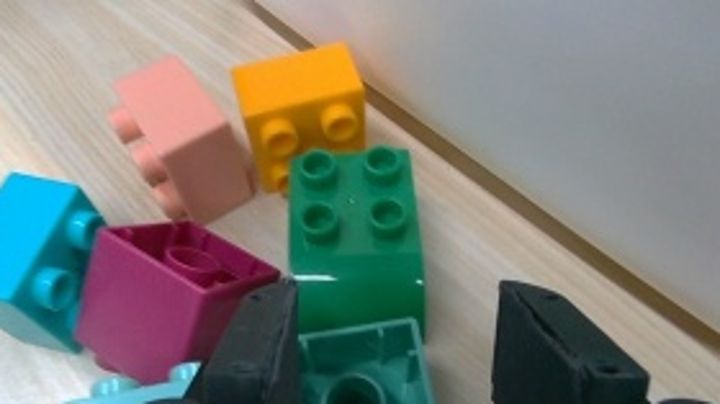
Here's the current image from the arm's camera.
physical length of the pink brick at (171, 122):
42 mm
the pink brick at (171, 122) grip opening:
24 mm
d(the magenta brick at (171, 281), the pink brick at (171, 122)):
45 mm
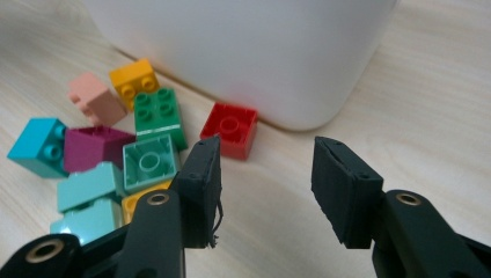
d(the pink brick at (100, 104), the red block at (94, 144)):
40 mm
